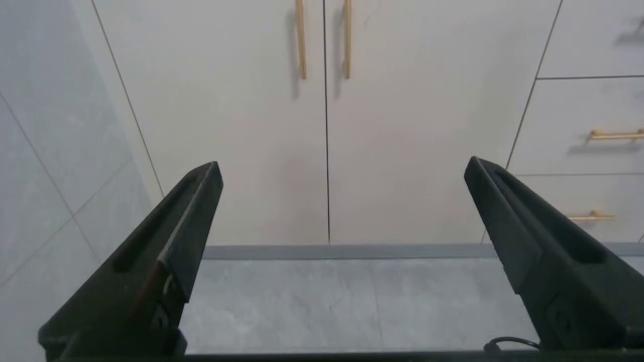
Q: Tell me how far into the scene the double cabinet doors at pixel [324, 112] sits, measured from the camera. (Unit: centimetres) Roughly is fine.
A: around 68 centimetres
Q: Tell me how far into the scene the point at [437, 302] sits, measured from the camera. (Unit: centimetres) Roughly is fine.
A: around 89 centimetres
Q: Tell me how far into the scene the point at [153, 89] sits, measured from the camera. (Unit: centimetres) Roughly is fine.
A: around 64 centimetres
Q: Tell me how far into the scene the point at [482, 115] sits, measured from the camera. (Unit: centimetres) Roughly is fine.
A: around 68 centimetres
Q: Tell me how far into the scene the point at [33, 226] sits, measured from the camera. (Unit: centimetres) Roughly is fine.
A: around 47 centimetres
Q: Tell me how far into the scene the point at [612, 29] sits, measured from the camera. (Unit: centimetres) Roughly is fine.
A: around 59 centimetres
